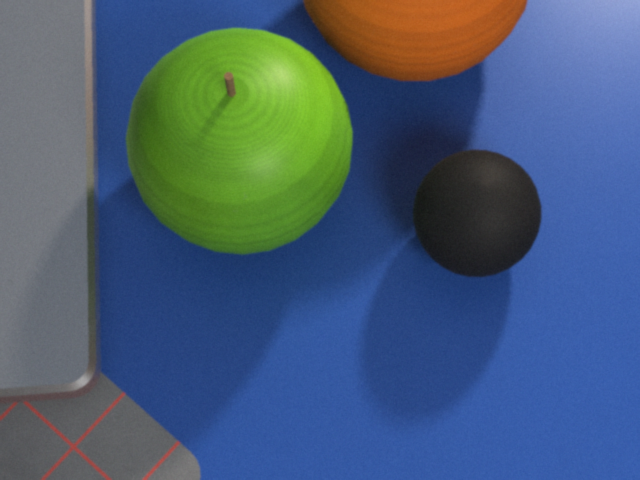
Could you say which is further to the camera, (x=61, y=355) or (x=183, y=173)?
(x=61, y=355)

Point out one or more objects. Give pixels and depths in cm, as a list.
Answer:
- ball [477, 213]: 37.8 cm

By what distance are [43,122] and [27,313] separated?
66 millimetres

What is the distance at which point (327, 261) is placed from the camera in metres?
0.414

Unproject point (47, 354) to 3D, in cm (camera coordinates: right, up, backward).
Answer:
(-8.4, -3.5, -39.1)

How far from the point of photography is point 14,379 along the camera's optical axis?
0.388 m

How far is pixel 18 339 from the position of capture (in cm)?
39.3

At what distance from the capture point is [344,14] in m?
0.390

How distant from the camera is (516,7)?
1.303 ft

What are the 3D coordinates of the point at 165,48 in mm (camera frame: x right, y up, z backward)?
(-54, 67, -443)

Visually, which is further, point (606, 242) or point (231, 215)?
point (606, 242)

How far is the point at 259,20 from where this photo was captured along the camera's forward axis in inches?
17.58

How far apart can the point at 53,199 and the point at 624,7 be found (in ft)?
0.680

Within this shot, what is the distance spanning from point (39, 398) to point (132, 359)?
3.1cm

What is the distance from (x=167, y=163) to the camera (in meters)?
0.367

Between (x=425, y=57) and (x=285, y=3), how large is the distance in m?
0.076

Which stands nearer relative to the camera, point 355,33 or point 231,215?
point 231,215

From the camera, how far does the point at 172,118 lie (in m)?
0.366
